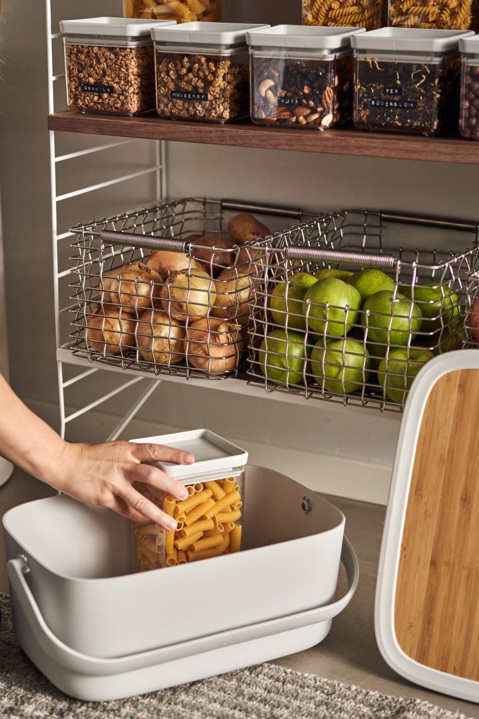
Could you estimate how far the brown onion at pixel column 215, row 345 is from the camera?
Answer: Around 1.54 meters.
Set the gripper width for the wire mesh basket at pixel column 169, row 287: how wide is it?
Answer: Around 0.21 meters.
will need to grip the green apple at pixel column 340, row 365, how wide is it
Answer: Around 0.06 meters.
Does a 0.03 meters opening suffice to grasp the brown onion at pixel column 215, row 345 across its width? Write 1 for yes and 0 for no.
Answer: 0
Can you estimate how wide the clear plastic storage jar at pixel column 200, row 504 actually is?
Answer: Around 0.12 meters.
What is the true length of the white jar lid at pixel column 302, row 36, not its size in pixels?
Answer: Around 0.12 meters.
